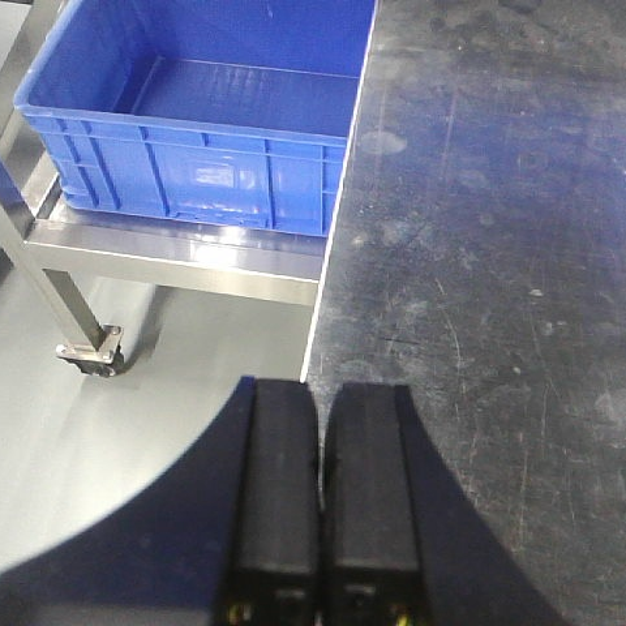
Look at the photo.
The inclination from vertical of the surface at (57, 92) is 5 degrees.
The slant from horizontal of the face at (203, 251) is 4 degrees.
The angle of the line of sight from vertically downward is 30 degrees.
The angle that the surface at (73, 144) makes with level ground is 86 degrees.
